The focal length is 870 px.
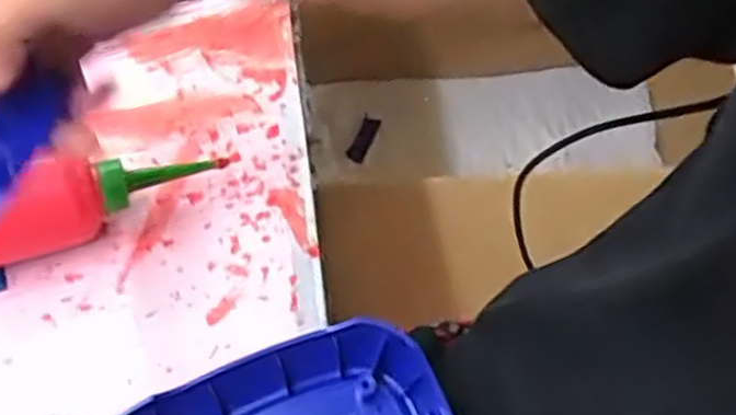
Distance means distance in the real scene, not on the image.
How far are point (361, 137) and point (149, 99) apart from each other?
84.7 cm

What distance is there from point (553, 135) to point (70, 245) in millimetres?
1007

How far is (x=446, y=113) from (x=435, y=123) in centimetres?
2.5

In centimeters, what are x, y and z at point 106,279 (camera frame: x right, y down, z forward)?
(-14.9, 4.1, 49.3)

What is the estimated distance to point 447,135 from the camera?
1401 mm

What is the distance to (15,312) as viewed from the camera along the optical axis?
1.579 ft

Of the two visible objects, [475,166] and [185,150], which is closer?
[185,150]

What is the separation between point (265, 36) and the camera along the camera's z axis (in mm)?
577

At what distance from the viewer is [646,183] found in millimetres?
978

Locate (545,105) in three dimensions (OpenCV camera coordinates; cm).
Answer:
(28.4, -16.3, 140.1)

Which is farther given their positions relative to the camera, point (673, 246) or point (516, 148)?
point (516, 148)

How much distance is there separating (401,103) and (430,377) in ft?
3.287

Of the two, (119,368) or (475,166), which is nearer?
(119,368)

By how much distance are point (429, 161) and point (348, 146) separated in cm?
13.1

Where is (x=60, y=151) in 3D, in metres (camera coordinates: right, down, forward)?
(-0.128, -0.023, 0.357)

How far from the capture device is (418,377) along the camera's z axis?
17.29 inches

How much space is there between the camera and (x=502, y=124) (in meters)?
1.399

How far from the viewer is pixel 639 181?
3.210 ft

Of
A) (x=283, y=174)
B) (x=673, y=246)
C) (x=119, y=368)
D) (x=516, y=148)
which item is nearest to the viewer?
(x=673, y=246)

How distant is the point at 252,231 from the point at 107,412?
12.7cm

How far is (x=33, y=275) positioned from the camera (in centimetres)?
48.9

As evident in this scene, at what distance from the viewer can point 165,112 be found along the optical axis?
1.783 ft

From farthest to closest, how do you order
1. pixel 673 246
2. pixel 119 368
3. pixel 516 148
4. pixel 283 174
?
pixel 516 148 → pixel 283 174 → pixel 119 368 → pixel 673 246
